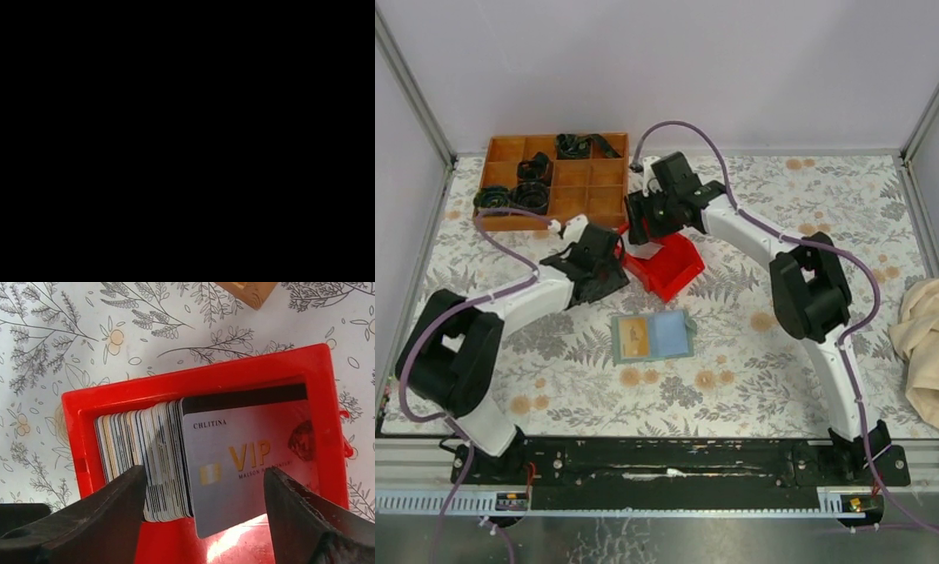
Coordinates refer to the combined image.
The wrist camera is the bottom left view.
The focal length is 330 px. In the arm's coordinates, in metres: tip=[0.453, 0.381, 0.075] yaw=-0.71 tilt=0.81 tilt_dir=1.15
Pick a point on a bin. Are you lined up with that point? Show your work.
Bin: pixel (200, 385)
Going straight down, the gripper lands at: (204, 471)
Gap right in the image ≈ 0.001 m
Gap up in the image ≈ 0.039 m
Image right, in the arm's axes = (cos(yaw), sin(yaw)) = (cos(-0.71), sin(-0.71)) = (0.758, -0.652)
Image up, in the arm's axes = (-sin(yaw), cos(yaw)) = (0.652, 0.758)
Move = gap right × image right + gap up × image up = 0.001 × (0.758, -0.652) + 0.039 × (0.652, 0.758) = (0.026, 0.029) m
Goal = tip + move = (0.453, 0.381) + (0.026, 0.029) = (0.479, 0.410) m
Length of the move = √(0.026² + 0.029²) = 0.039 m
Lined up (within 0.02 m)? 0.039 ≥ 0.02, so no
